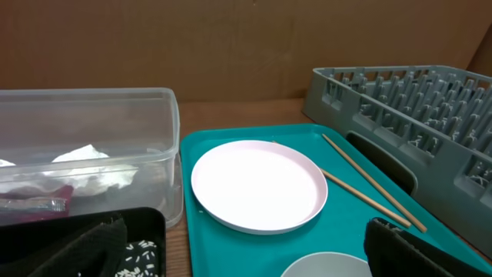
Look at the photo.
The left-right offset of the teal tray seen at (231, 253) with respect to the end effector is 16mm to the left.
With respect to the gripper tips, the lateral displacement of the thin tan wooden chopstick seen at (419, 225) is 223mm to the right.
To line the gripper up with the white round plate seen at (260, 188), it needs to move 19mm to the right.
